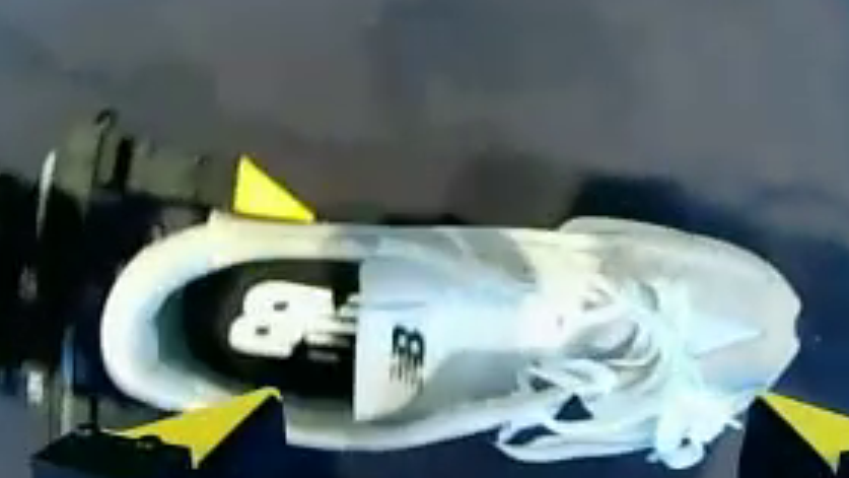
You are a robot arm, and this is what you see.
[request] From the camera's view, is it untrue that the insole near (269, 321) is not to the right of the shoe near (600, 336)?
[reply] no
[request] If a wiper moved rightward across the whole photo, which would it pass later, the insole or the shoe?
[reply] the shoe
